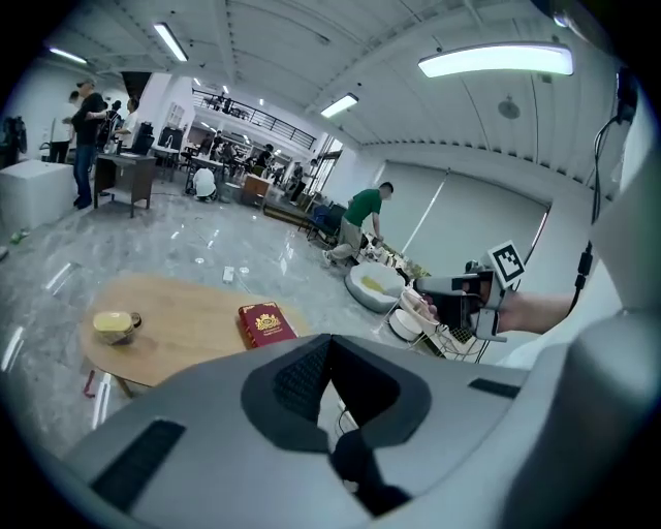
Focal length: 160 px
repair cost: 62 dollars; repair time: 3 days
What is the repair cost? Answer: 62 dollars
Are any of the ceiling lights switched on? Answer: Yes, the ceiling lights are on.
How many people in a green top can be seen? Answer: Just one.
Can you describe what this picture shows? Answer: A wide-angle view of a large, bright indoor space with a gripper in front, a wooden table holding a red book, and several people working in the background.
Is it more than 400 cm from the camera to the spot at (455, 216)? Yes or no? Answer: no
